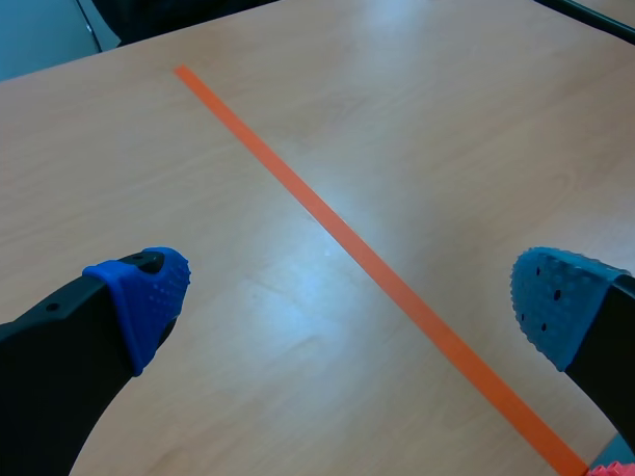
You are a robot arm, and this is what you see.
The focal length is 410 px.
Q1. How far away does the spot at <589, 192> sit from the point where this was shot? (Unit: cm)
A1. 40.5

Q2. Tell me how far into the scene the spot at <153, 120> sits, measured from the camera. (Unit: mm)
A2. 458

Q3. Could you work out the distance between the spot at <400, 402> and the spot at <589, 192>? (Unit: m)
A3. 0.293

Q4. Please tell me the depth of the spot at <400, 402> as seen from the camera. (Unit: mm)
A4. 286

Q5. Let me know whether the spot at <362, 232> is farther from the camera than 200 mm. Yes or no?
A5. Yes.

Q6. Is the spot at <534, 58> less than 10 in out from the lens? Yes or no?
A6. No.

